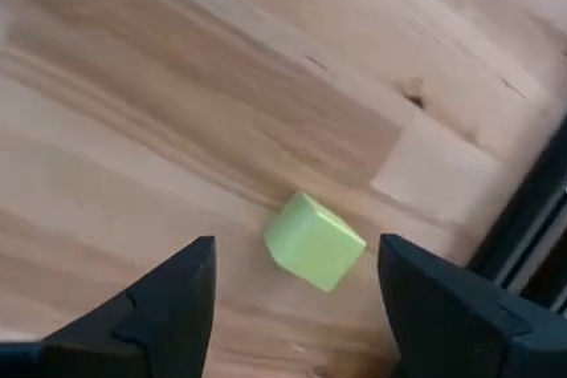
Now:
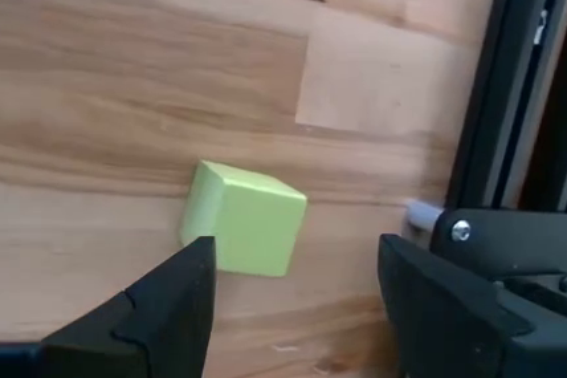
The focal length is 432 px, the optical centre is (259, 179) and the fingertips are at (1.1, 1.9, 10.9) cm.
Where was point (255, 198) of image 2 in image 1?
[333, 231]
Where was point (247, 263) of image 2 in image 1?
[310, 273]
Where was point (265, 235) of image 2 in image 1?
[329, 259]
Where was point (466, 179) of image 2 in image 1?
[480, 270]
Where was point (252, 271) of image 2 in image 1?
[310, 280]
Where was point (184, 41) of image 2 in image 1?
[318, 105]
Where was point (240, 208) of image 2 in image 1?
[320, 234]
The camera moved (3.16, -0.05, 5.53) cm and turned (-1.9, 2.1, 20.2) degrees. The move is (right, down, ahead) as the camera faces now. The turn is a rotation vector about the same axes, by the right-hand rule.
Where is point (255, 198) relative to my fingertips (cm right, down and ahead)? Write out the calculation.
Match in image 1: (333, 231)
Lens distortion: small
With the camera's turn undone = (333, 231) rotated by (1.9, -2.1, -20.2) degrees = (328, 191)
Disparity in x = 328 - 255 = 73 px
Pixels from centre = 328 - 259 = 69 px
Depth = (focal length * move right - pixels from centre * move ahead) / disparity = (432 * 3.16 - 69 * 5.53) / 73 = (1365.12 - 381.57) / 73 = 983.55 / 73 = 13.5 cm
Right of the camera = (x - centre x) * depth / focal length = (255 - 259) * 13.5 / 432 = -0.1 cm
Down from the camera = (y - centre y) * depth / focal length = (198 - 179) * 13.5 / 432 = 0.6 cm
From the fingertips = (right, down, depth) - fingertips = (-0.1, 0.6, 13.5) - (1.1, 1.9, 10.9) = (-1.2, -1.3, 2.6) cm
Between the fingers? no
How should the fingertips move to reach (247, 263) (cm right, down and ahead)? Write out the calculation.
Match in image 1: (310, 273)
Lens distortion: small
With the camera's turn undone = (310, 273) rotated by (1.9, -2.1, -20.2) degrees = (321, 238)
Disparity in x = 321 - 247 = 74 px
Pixels from centre = 321 - 259 = 62 px
Depth = (focal length * move right - pixels from centre * move ahead) / disparity = (432 * 3.16 - 62 * 5.53) / 74 = (1365.12 - 342.86) / 74 = 1022.26 / 74 = 13.8 cm
Right of the camera = (x - centre x) * depth / focal length = (247 - 259) * 13.8 / 432 = -0.4 cm
Down from the camera = (y - centre y) * depth / focal length = (263 - 179) * 13.8 / 432 = 2.7 cm
From the fingertips = (right, down, depth) - fingertips = (-0.4, 2.7, 13.8) - (1.1, 1.9, 10.9) = (-1.5, 0.8, 2.9) cm
Between the fingers? no
